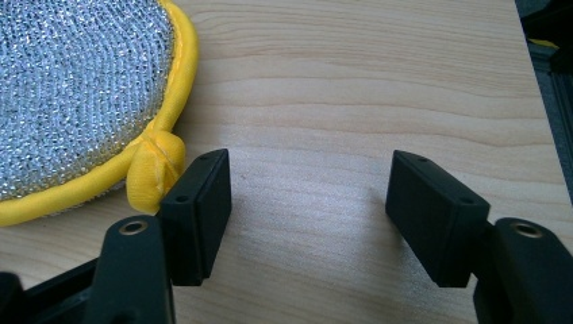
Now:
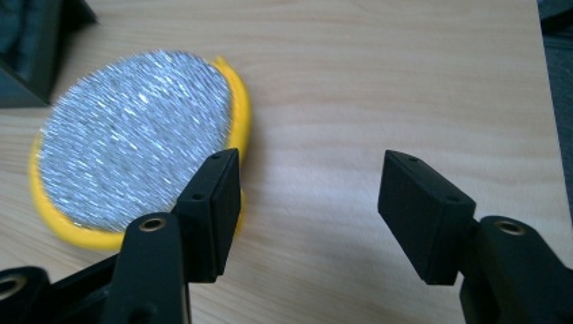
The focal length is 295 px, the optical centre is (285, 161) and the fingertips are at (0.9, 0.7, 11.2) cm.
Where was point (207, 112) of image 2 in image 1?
[136, 41]
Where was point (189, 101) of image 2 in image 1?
[112, 28]
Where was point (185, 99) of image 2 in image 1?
[107, 26]
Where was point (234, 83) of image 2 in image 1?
[178, 18]
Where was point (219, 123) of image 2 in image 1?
[153, 56]
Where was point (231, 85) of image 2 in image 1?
[174, 20]
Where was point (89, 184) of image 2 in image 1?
out of view
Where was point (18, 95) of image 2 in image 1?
out of view
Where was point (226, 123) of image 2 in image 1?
[163, 57]
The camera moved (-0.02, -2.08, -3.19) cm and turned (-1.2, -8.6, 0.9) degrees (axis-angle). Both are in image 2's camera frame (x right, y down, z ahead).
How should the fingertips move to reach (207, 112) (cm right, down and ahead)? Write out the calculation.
Same point in image 1: (136, 41)
Lens distortion: small
Without the rotation = (136, 41) rotated by (1.2, 8.6, -0.9) degrees = (185, 43)
Parallax in y = 43 − 112 = -69 px
Pixels from centre = 43 − 161 = -118 px
Depth = (focal length × move down − pixels from centre × move ahead) / parallax = (295 × (-2.08) − (-118) × (-3.19)) / (-69) = (-613.6 − 376.42) / (-69) = -990.02 / (-69) = 14.3 cm
Right of the camera = (x − centre x) × depth / focal length = (207 − 285) × 14.3 / 295 = -3.8 cm
Down from the camera = (y − centre y) × depth / focal length = (112 − 161) × 14.3 / 295 = -2.4 cm
Offset = (right, down, depth) − fingertips = (-3.8, -2.4, 14.3) − (0.9, 0.7, 11.2) = (-4.7, -3.1, 3.1) cm
If I closed now, would that point be between the fingertips? no
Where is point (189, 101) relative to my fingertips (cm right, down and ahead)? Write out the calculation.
Same point in image 1: (112, 28)
Lens distortion: small
Without the rotation = (112, 28) rotated by (1.2, 8.6, -0.9) degrees = (164, 33)
Parallax in y = 33 − 101 = -68 px
Pixels from centre = 33 − 161 = -128 px
Depth = (focal length × move down − pixels from centre × move ahead) / parallax = (295 × (-2.08) − (-128) × (-3.19)) / (-68) = (-613.6 − 408.32) / (-68) = -1021.92 / (-68) = 15.0 cm
Right of the camera = (x − centre x) × depth / focal length = (189 − 285) × 15.0 / 295 = -4.9 cm
Down from the camera = (y − centre y) × depth / focal length = (101 − 161) × 15.0 / 295 = -3.1 cm
Offset = (right, down, depth) − fingertips = (-4.9, -3.1, 15.0) − (0.9, 0.7, 11.2) = (-5.8, -3.8, 3.8) cm
If I closed now, would that point be between the fingertips? no
